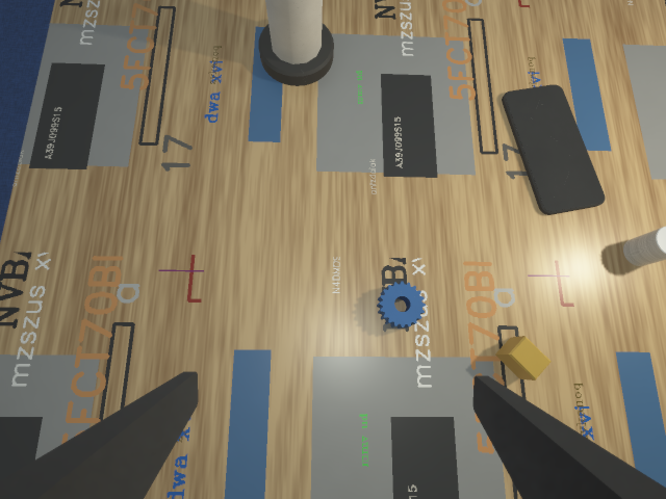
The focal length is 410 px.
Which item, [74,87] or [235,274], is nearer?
[235,274]

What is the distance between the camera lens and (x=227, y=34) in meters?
0.505

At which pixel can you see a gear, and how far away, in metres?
(409,300), 0.409 metres

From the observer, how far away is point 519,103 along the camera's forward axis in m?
0.488

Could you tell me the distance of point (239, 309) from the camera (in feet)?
1.373

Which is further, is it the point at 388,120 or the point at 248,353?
the point at 388,120

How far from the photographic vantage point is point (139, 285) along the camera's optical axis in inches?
16.56

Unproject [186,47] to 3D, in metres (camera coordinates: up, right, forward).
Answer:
(0.248, -0.179, 0.498)

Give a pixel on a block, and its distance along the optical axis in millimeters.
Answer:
(522, 358), 385 millimeters

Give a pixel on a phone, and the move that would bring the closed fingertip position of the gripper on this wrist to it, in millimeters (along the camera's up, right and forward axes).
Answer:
[552,150], offset (171, 254, 312)

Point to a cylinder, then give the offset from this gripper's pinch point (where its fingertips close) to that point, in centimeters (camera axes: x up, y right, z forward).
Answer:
[646,247], offset (5.7, 32.3, 25.9)

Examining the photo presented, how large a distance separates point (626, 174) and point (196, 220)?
0.499 meters

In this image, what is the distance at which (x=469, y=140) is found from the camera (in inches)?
18.93

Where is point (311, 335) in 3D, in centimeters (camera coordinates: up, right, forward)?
(-8.8, -2.2, 41.5)

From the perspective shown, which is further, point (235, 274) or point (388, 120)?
point (388, 120)

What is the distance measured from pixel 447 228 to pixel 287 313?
0.198m

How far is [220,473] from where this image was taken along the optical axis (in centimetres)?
37.9

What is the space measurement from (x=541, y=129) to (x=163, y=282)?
1.509 ft

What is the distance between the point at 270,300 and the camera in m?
0.422

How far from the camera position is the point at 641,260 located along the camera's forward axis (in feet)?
1.427

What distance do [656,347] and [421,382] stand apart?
0.252 m
